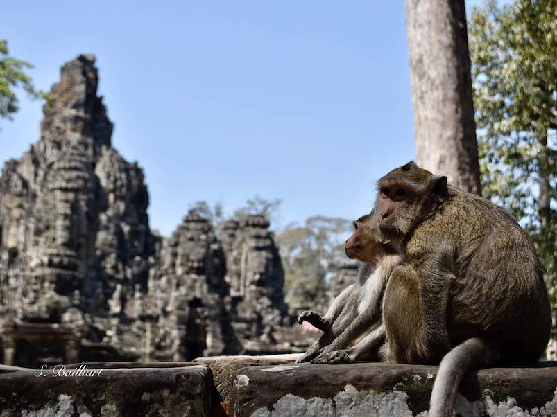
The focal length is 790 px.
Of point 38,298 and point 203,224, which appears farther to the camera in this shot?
point 203,224

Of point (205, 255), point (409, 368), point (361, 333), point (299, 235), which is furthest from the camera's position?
point (299, 235)

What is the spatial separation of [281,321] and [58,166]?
394 inches

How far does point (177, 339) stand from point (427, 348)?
59.0 feet

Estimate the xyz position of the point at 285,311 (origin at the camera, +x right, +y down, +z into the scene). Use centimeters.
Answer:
(29, 424, 3244)

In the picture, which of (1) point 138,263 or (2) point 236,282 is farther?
(1) point 138,263

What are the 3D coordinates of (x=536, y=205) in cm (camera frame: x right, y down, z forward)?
(405, -5, 1231)

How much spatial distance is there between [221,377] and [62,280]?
49.7 ft

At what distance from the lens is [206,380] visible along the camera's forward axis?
3.20m

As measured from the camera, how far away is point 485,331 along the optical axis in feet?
10.4

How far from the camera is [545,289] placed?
341 centimetres

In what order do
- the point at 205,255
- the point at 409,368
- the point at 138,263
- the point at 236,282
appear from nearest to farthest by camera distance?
1. the point at 409,368
2. the point at 205,255
3. the point at 236,282
4. the point at 138,263

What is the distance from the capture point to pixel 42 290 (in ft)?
60.6

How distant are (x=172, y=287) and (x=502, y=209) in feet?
67.9

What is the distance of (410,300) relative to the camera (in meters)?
3.18

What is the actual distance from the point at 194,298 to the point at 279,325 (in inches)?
263

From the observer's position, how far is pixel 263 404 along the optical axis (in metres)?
2.89

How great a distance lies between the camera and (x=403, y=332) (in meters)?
3.20

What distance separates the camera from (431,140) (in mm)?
5839

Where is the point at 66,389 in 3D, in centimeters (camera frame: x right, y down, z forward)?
(-83, 71, 312)

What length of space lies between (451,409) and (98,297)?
2958cm

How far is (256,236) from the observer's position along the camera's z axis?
29.3 metres

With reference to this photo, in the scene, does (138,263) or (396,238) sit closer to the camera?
(396,238)
